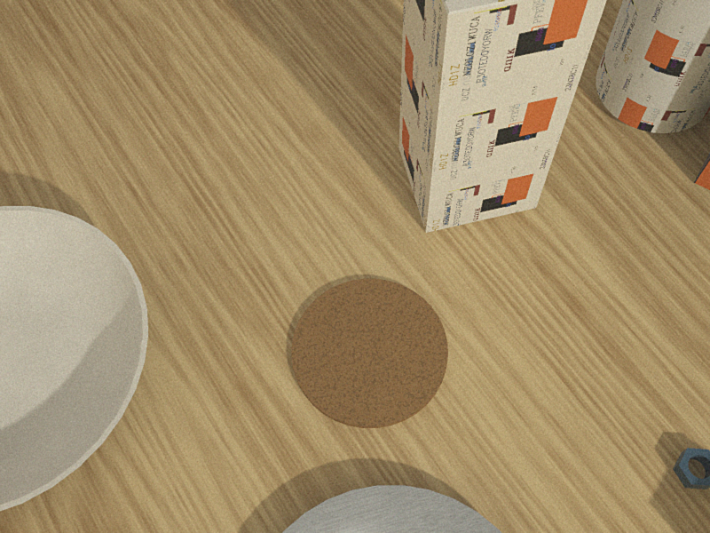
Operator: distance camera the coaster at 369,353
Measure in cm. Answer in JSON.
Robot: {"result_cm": 45.7}
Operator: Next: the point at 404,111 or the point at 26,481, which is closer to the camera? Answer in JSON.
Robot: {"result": "point at 26,481"}
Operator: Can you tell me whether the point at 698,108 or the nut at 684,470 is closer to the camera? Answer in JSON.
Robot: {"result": "nut at 684,470"}
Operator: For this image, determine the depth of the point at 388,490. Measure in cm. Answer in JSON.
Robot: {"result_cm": 41.0}
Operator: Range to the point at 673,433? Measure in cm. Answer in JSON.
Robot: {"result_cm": 43.5}
